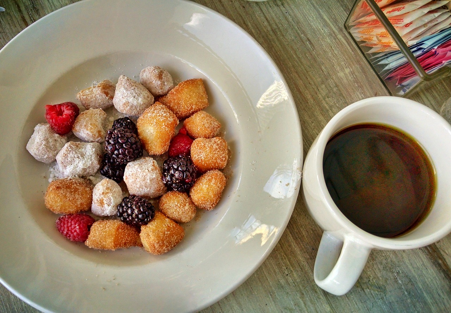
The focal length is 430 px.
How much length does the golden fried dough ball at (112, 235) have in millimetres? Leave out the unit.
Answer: 33
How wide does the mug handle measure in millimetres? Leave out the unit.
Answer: 27
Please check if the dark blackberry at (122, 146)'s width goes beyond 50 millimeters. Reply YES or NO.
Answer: NO
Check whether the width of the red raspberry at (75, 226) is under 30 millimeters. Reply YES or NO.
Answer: YES
